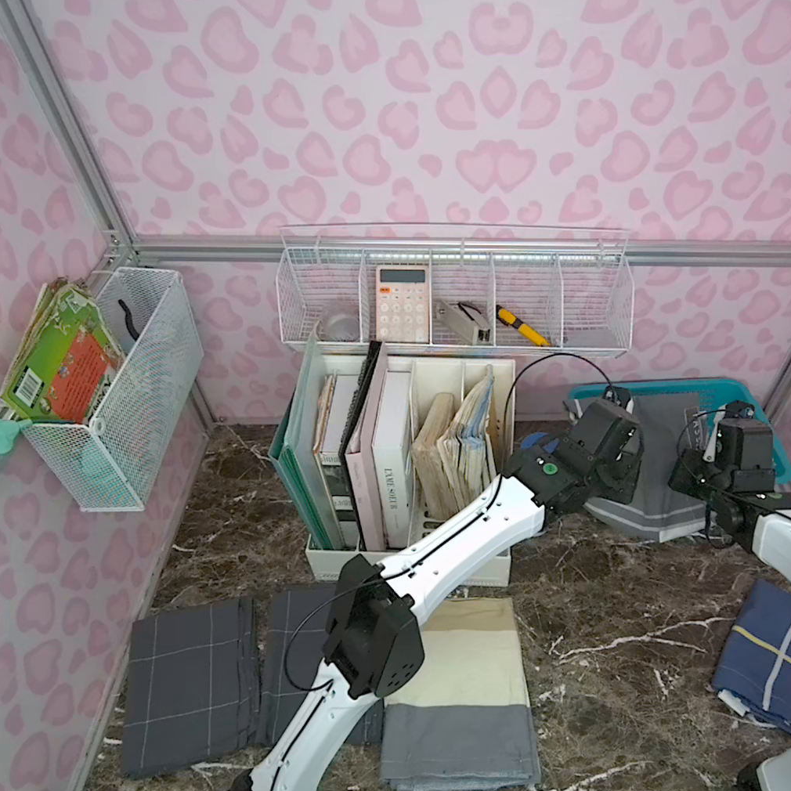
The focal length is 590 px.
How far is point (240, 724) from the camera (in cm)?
82.3
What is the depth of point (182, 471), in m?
1.188
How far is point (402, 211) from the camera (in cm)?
94.5
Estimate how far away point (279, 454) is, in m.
0.764
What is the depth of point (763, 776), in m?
0.651
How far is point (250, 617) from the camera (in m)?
0.932
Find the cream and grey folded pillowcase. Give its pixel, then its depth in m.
(464, 724), 0.830 m
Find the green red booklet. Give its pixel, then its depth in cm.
(68, 356), 74.8 cm
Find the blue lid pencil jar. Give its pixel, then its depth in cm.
(553, 446), 68.4 cm
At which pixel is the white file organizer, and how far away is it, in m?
(412, 440), 0.933 m
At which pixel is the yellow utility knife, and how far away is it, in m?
(527, 330), 0.997 m
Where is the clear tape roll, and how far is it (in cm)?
(344, 329), 100.0 cm
